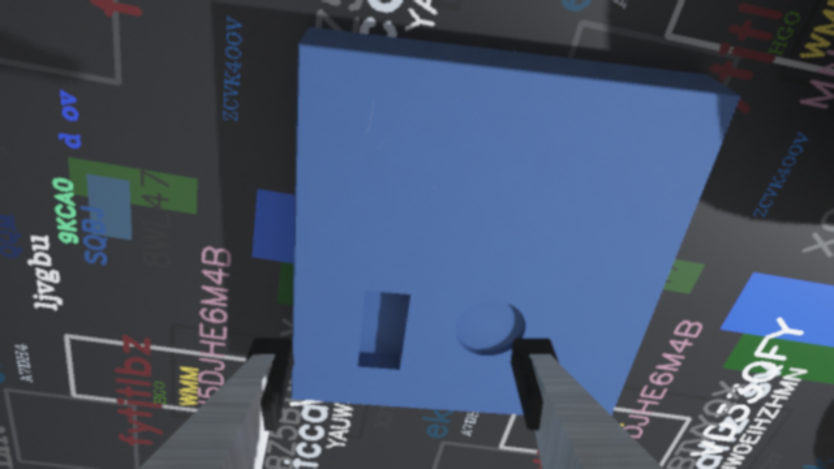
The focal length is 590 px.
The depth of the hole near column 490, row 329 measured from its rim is 0.3 cm.
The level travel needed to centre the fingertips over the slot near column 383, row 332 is 6.2 cm.
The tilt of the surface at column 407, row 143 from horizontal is 0 degrees.
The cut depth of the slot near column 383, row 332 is 0.8 cm.
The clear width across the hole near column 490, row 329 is 2.7 cm.
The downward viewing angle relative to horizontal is 59 degrees.
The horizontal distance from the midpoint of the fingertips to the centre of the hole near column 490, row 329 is 6.9 cm.
